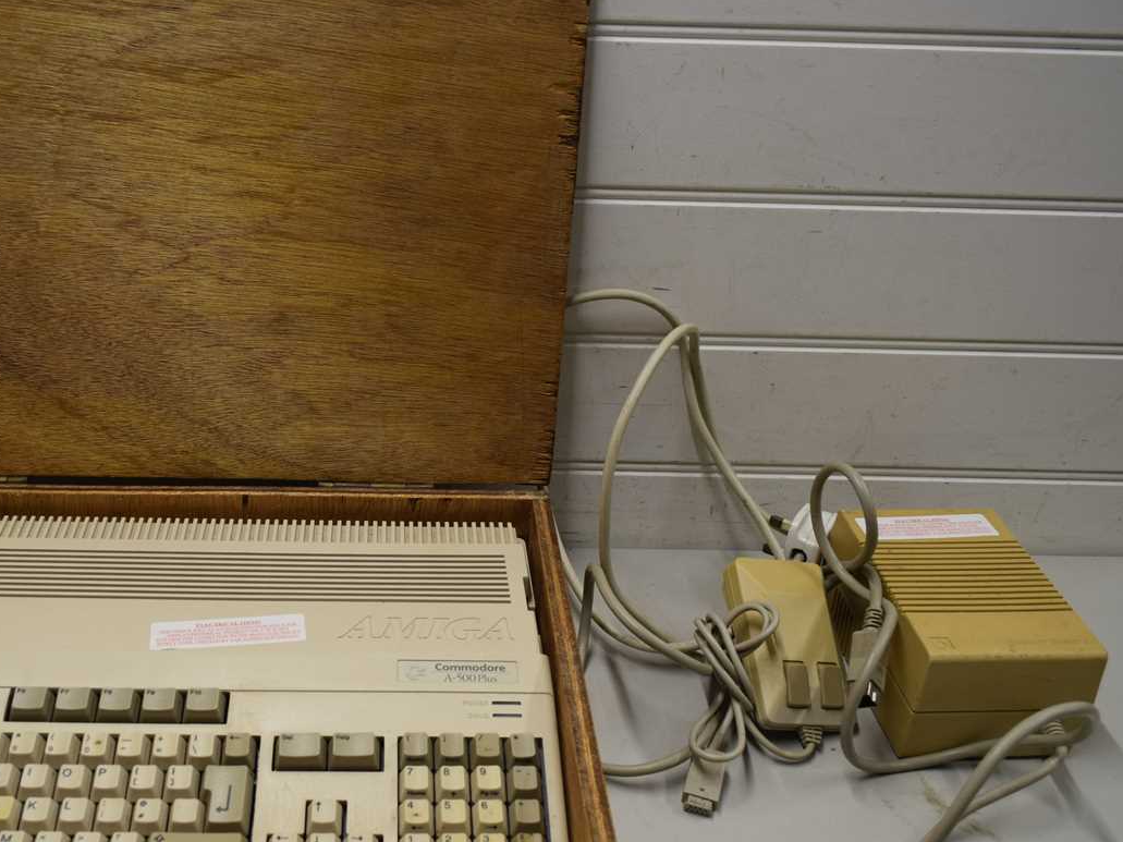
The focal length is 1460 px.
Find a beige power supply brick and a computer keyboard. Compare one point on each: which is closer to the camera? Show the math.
Beige power supply brick: pixel (964, 627), depth ≈ 87.9 cm
Computer keyboard: pixel (127, 712), depth ≈ 79.9 cm
Comparison: 79.9 < 87.9
Closer: computer keyboard
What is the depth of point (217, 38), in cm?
86.5
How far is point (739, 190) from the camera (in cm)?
97.3
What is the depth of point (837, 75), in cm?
94.0
